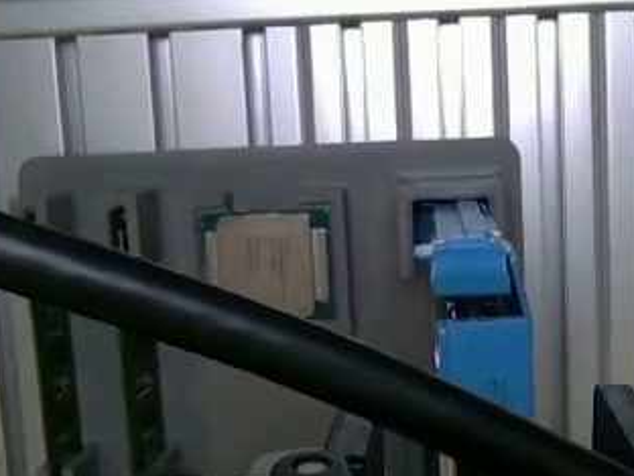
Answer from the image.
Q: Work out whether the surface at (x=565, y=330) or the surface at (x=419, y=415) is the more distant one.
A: the surface at (x=565, y=330)
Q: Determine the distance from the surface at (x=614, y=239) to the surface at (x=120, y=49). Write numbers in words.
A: twenty-two centimetres
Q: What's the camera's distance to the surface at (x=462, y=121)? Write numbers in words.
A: thirty-two centimetres
